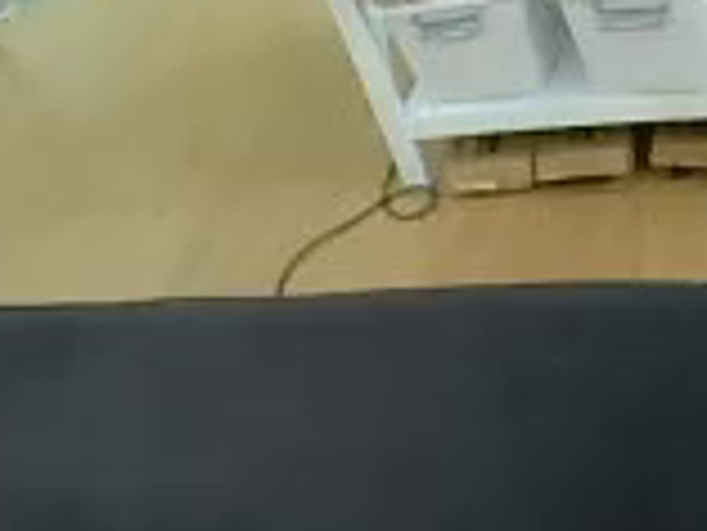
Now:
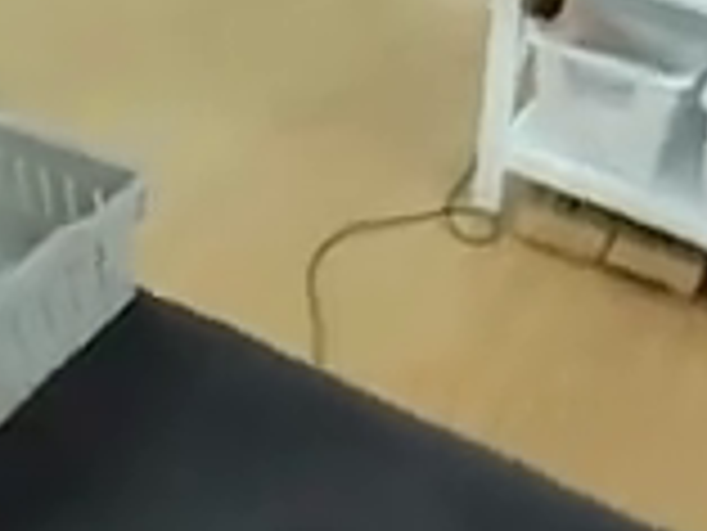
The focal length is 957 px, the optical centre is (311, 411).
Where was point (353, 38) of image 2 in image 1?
[267, 89]
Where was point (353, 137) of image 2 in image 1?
[288, 173]
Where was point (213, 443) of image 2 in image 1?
out of view
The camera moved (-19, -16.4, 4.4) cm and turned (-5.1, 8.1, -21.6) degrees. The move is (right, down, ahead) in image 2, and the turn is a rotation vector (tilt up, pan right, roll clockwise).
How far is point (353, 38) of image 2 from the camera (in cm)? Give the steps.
Match in image 1: (267, 89)
Lens distortion: too large to triangulate
Estimated depth ≈ 227.5 cm
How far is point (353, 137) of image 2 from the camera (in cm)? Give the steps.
Match in image 1: (288, 173)
Lens distortion: too large to triangulate
Estimated depth ≈ 196.8 cm
